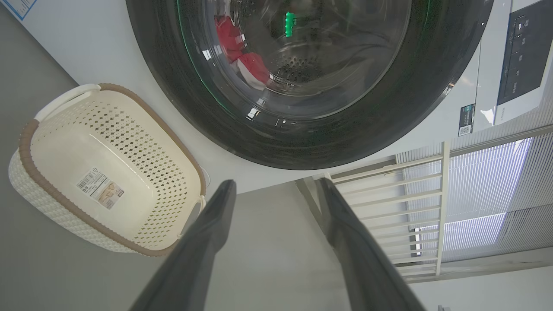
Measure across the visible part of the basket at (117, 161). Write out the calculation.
True size ~ 24.4 cm
Edges: (67, 229), (155, 112)
Apparent size = sqrt((155 - 67)**2 + (229 - 112)**2) = 146 px
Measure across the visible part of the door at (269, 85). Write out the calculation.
True size ~ 47.3 cm
Edges: (159, 85), (454, 85)
Apparent size = 454 - 159 = 295 px
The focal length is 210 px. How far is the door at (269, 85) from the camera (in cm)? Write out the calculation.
Depth = focal length * true size / apparent size = 210 * 47.3 / 295 = 33.7 cm
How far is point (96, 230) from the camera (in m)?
0.287
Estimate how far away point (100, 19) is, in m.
0.330
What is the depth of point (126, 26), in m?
0.335
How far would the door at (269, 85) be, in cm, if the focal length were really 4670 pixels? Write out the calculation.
Depth = focal length * true size / apparent size = 4670 * 47.3 / 295 = 748.8 cm
